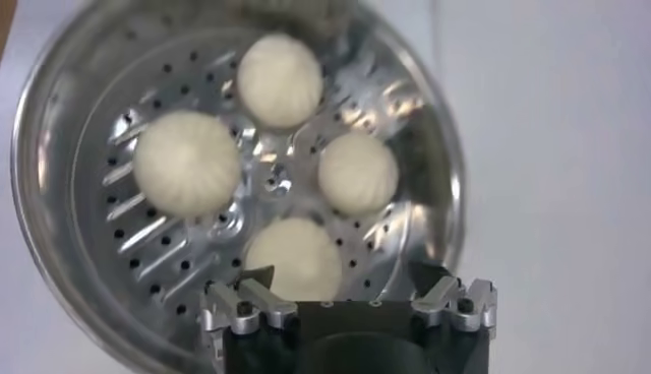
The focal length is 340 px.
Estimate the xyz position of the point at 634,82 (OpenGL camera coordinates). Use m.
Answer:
(0.322, 0.116, -0.350)

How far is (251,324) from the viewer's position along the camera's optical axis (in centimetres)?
14.3

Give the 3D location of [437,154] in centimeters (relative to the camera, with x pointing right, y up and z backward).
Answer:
(9.5, 3.3, -29.1)

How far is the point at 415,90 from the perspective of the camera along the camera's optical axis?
0.30 meters

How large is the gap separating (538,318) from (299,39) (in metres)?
0.42

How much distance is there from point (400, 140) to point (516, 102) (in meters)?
0.26

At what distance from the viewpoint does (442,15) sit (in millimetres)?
609

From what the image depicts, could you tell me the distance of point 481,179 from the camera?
1.664 ft

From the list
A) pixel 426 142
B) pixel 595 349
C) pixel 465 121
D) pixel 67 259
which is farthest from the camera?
pixel 465 121

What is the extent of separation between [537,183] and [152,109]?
0.45 meters

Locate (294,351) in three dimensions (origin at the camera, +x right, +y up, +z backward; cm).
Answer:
(-1.4, -6.3, -13.4)

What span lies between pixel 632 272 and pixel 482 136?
0.26 m

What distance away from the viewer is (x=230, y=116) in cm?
28.6

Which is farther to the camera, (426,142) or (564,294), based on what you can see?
(564,294)

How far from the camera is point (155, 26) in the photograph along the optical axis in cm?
24.7

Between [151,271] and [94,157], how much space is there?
9.0 cm

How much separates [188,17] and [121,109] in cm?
8.9

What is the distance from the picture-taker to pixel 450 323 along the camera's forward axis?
6.02 inches

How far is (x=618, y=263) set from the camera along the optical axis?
1.120ft

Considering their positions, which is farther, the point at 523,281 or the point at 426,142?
the point at 523,281

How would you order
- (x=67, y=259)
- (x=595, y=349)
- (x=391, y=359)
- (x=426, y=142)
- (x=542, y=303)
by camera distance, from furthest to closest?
(x=542, y=303) > (x=595, y=349) > (x=426, y=142) > (x=67, y=259) > (x=391, y=359)

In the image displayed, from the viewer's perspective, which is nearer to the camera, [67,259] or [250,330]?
[250,330]

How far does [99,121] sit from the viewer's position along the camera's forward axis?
0.788 ft
